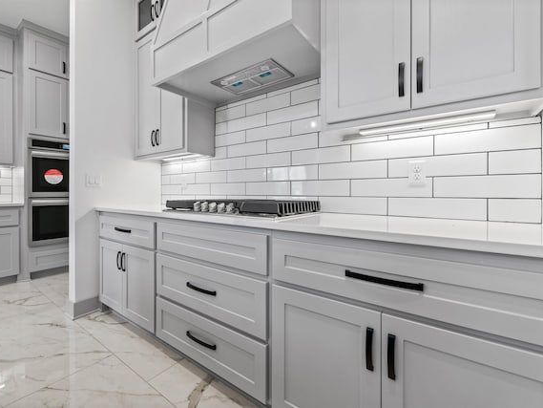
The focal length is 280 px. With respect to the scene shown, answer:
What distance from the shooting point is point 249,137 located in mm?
2099

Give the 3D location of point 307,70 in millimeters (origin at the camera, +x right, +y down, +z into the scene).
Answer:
(213, -799, 1687)

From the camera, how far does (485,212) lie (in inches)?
50.6

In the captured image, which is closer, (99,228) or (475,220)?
(475,220)

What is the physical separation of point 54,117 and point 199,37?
2.96 m

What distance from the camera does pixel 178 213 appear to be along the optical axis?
163 cm

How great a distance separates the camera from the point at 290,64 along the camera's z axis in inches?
63.7

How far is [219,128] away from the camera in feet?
7.54

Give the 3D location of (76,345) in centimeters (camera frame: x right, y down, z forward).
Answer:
(-132, 96, 185)

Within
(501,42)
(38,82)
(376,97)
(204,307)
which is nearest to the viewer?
(501,42)

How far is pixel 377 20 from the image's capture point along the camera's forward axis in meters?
1.22

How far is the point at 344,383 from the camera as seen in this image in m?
1.04

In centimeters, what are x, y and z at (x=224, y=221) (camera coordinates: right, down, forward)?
(-23, 8, 134)

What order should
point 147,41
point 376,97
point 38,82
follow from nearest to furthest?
point 376,97 → point 147,41 → point 38,82

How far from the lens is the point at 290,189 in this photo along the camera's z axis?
1.90m

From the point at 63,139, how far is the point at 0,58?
1.08 meters

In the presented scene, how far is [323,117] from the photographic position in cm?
137

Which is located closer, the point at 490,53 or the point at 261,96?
the point at 490,53

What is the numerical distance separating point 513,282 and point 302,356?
0.76 meters

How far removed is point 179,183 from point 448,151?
2126 millimetres

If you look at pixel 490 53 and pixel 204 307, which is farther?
pixel 204 307

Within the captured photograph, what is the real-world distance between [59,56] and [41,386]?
12.5ft

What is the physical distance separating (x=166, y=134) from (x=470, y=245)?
216cm
